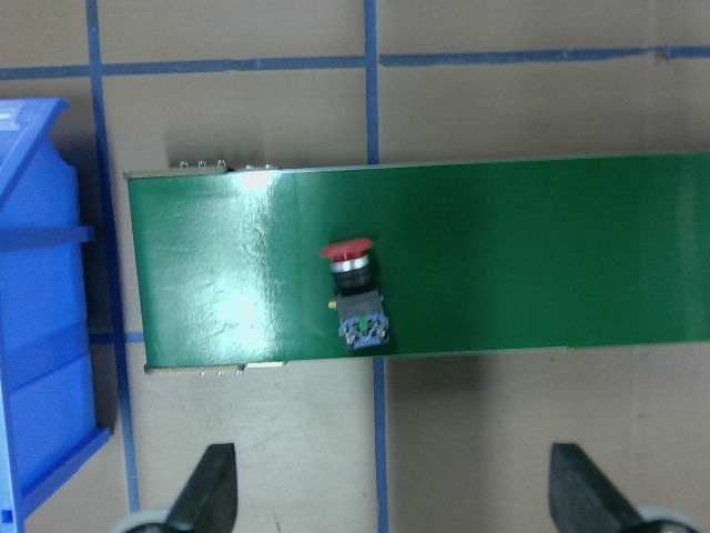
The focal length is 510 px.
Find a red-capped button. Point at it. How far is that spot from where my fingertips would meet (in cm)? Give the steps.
Where the fingertips would meet: pixel (397, 452), depth ≈ 16.0 cm
Red-capped button: pixel (346, 250), depth ≈ 38.7 cm
Forward = object depth - fingertip depth = 38.7 - 16.0 = 22.7 cm
Right of the fingertips ≈ -2.2 cm
Down from the fingertips ≈ -7.0 cm
Straight-line distance = √(forward² + right² + down²) = √(22.7² + (-2.2)² + (-7.0)²) = 23.9 cm
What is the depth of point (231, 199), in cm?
38.9
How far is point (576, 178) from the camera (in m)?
0.39
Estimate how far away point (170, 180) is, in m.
0.39
